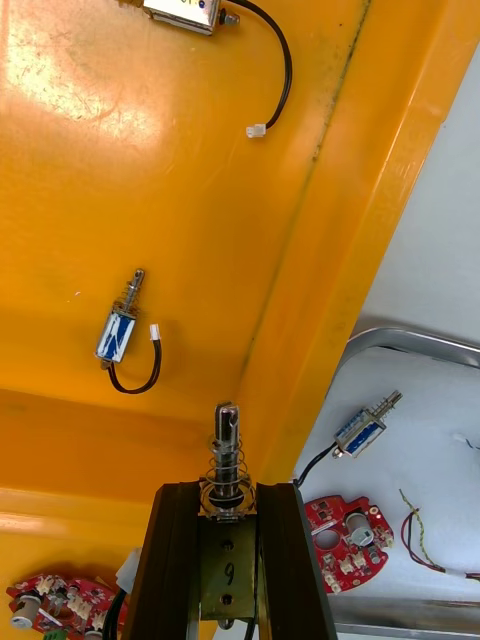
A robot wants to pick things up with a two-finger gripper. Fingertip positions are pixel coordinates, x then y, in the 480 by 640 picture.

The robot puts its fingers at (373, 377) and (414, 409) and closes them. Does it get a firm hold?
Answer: No

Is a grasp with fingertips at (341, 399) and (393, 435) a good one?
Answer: Yes

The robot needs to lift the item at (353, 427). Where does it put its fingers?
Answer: [[325, 403], [394, 442]]

